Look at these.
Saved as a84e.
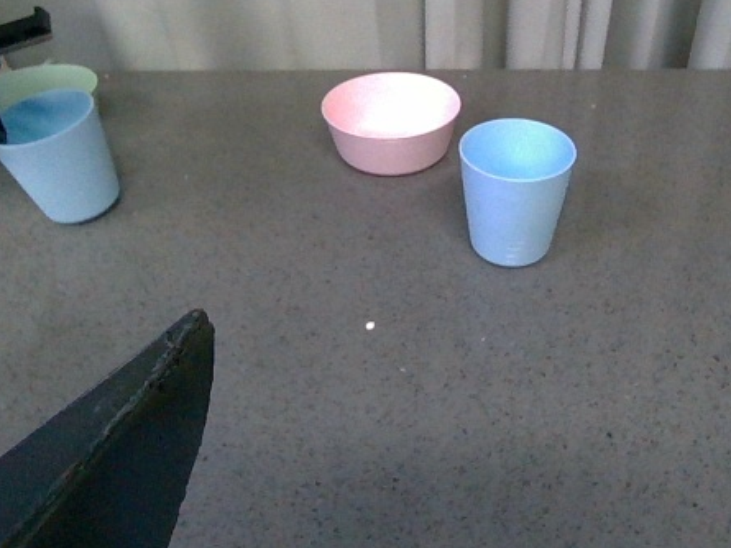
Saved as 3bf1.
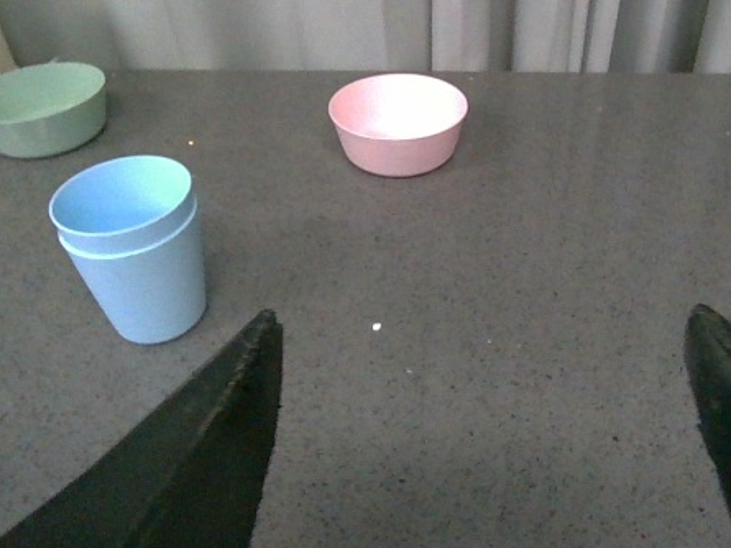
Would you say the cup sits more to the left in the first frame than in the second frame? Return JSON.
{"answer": "no"}

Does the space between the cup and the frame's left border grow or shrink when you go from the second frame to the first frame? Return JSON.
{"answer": "grow"}

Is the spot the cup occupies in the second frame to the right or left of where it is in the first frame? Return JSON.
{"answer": "left"}

